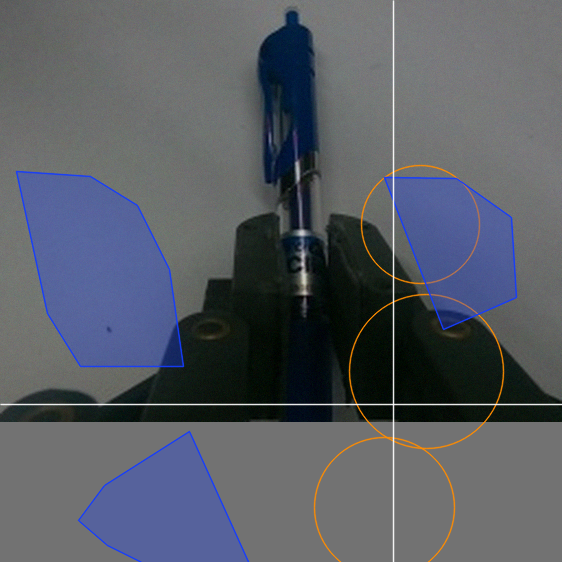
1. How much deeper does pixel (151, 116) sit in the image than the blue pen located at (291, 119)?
3.1 cm.
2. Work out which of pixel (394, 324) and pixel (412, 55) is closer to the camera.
Pixel (394, 324).
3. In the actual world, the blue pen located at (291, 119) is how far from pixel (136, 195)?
4.8 cm.
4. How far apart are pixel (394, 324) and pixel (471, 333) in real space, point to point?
1.1 cm.
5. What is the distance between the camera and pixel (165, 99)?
13.9 cm.
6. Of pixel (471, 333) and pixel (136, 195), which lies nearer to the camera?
Pixel (471, 333).
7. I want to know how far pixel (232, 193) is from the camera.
12.4 cm.
